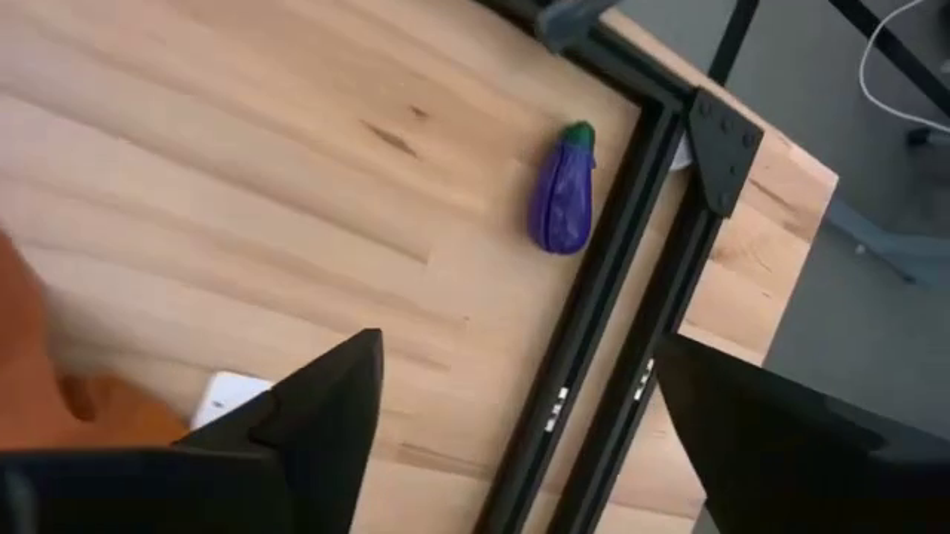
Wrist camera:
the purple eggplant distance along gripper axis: 0.163 m.
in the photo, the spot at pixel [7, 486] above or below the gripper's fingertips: Below.
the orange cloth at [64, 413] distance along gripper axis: 0.056 m.
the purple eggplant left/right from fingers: Right 0.039 m.
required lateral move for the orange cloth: Left.
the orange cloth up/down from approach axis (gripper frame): Down 0.059 m.
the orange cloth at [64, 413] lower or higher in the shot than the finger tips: Lower.
